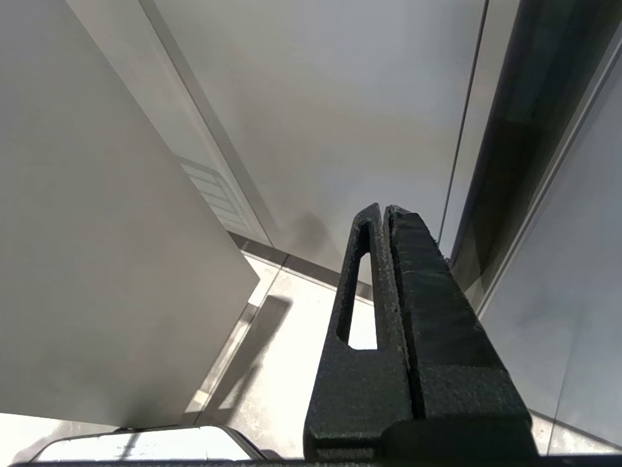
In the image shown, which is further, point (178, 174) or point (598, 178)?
point (178, 174)

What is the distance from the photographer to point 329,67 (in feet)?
1.151

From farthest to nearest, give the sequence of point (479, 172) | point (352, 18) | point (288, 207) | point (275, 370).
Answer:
1. point (275, 370)
2. point (288, 207)
3. point (479, 172)
4. point (352, 18)

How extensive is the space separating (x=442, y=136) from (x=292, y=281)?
0.589 meters

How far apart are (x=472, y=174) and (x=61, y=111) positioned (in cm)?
36.3

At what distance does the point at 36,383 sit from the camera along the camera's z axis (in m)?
0.434

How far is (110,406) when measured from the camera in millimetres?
550

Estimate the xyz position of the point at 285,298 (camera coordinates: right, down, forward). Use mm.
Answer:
(-51, 135, 880)

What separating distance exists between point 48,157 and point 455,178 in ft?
1.186

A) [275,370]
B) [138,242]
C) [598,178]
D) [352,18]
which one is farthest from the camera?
[275,370]

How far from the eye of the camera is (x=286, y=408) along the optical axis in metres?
0.777

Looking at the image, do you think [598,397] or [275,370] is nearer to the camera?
[598,397]

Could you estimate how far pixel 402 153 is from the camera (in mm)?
401

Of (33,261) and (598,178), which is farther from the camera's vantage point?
(33,261)

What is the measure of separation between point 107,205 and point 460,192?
1.171 feet

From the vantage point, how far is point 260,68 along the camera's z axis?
1.290ft

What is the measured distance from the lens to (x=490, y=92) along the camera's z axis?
29.8 centimetres

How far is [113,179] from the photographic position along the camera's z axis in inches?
17.15

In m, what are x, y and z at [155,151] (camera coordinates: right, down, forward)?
(-0.169, -0.090, 0.476)

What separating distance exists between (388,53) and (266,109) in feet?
0.561

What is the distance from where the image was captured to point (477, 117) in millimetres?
322

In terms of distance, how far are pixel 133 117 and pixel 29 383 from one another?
0.275m

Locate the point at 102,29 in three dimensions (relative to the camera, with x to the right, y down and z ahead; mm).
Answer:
(-216, -212, 456)
